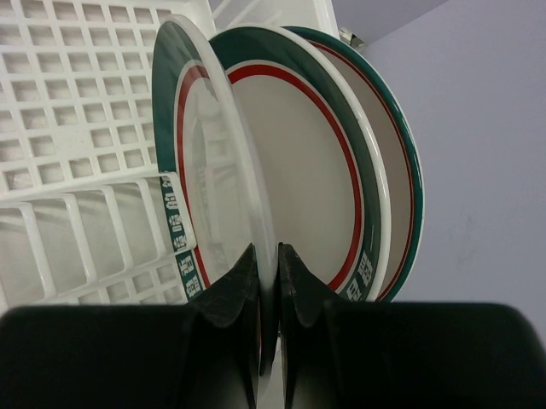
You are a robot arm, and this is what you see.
From the surface at [468, 93], how far is the green-and-red rimmed plate at [214, 163] in inches?
Answer:
roughly 11.1 inches
Measure how far the surface at [380, 186] and the surface at [332, 272] are from each other. Use inches.
Answer:
Around 2.5 inches, point to point.
Can you measure the surface at [23, 127] to the surface at [520, 136] in inches?
Answer:
They're about 15.3 inches apart.
What's the depth of the green-and-red rimmed plate at [214, 163] in this frame in inches?
Answer:
About 7.9 inches from the camera.
Report the depth value at the surface at [380, 186]. Use inches.
Answer:
About 5.9 inches from the camera.
